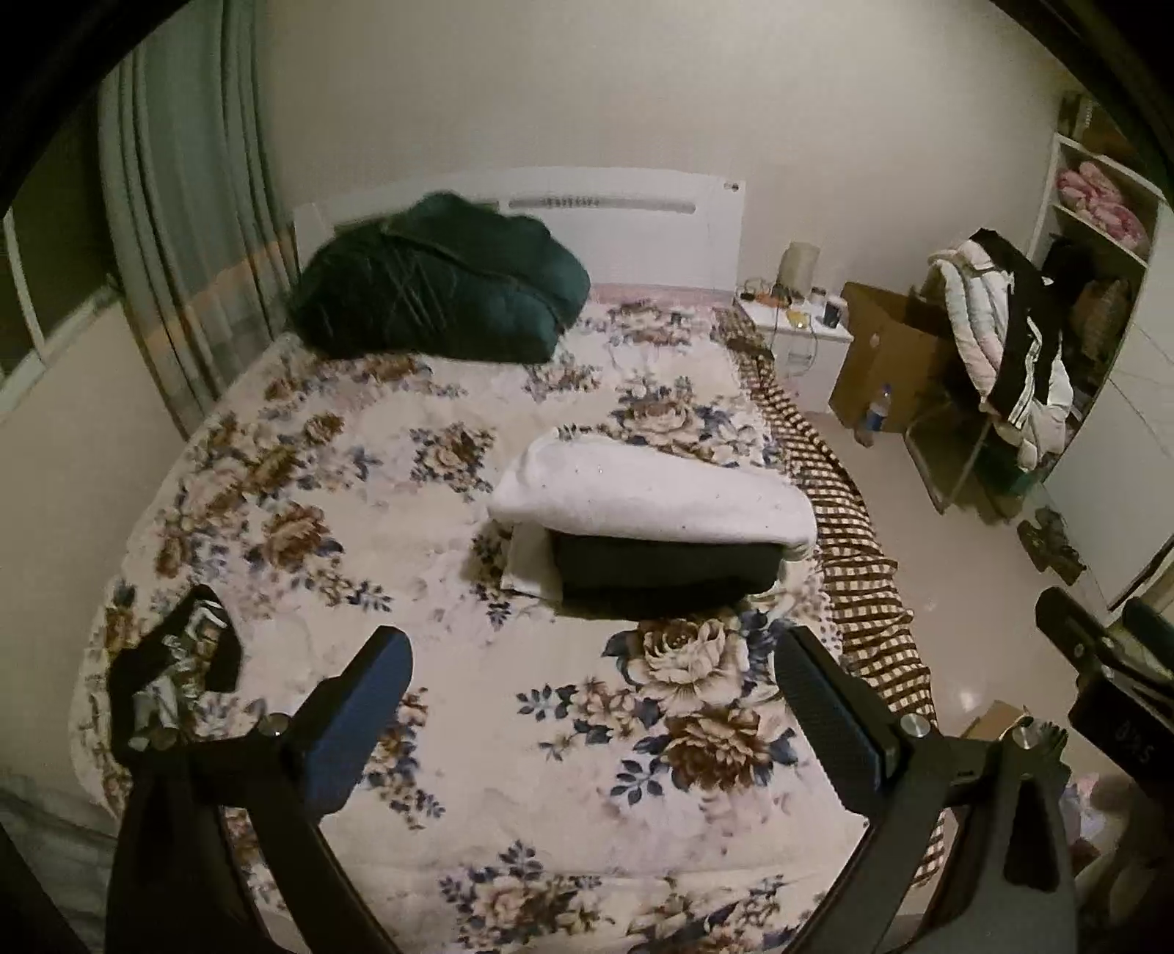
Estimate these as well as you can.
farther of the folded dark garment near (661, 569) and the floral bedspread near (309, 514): the floral bedspread
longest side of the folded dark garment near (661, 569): 32.0 cm
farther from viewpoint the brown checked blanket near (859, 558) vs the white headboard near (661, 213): the white headboard
